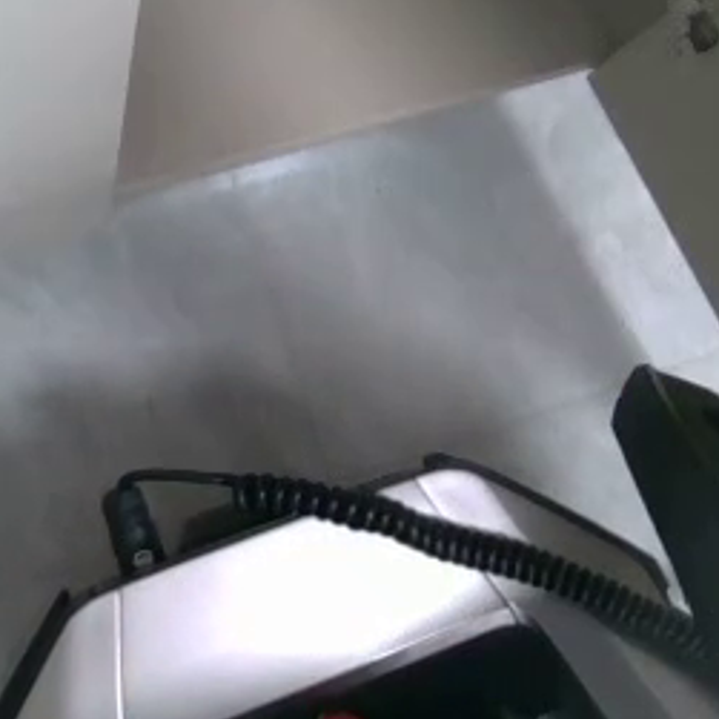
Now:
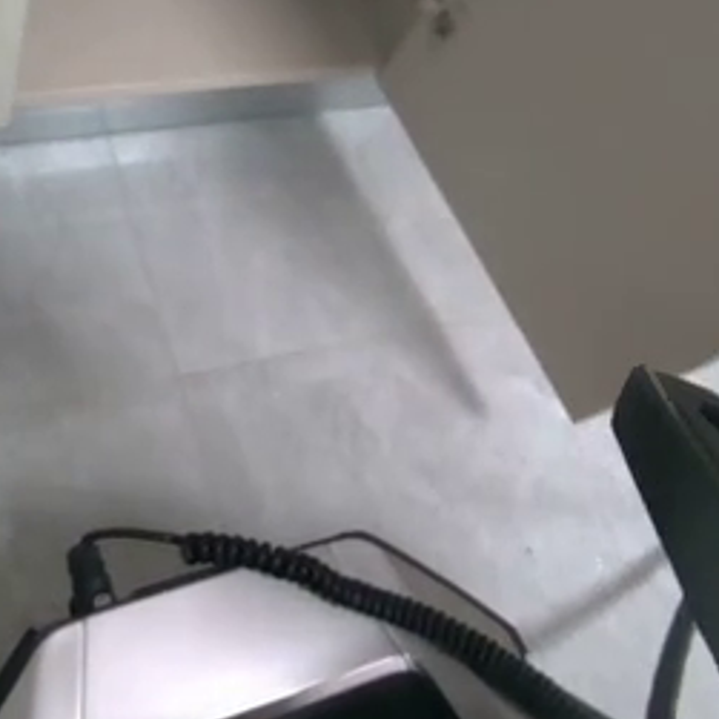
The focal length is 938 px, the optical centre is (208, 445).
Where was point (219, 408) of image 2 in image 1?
[302, 274]
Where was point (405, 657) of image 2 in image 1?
[513, 610]
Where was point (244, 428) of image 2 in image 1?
[333, 296]
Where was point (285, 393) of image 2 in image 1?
[382, 250]
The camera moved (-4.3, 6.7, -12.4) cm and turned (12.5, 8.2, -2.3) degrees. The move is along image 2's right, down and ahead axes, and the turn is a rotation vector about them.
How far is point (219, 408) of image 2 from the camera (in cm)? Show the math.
Match in image 1: (302, 274)
Lens distortion: small
Without the rotation = (302, 274) rotated by (-12.5, -8.2, 2.3) degrees = (169, 482)
Parallax in y = 482 - 408 = 74 px
Pixels from centre = 482 - 445 = 37 px
Depth = (focal length * move down - pixels from centre * move ahead) / parallax = (938 * 6.7 - 37 * (-12.4)) / 74 = (6284.6 - (-458.8)) / 74 = 6743.4 / 74 = 91.1 cm
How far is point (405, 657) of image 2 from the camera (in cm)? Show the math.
Match in image 1: (513, 610)
Lens distortion: small
Without the rotation = (513, 610) rotated by (-12.5, -8.2, 2.3) degrees = (373, 833)
Parallax in y = 833 - 657 = 176 px
Pixels from centre = 833 - 445 = 388 px
Depth = (focal length * move down - pixels from centre * move ahead) / parallax = (938 * 6.7 - 388 * (-12.4)) / 176 = (6284.6 - (-4811.2)) / 176 = 11095.8 / 176 = 63.0 cm
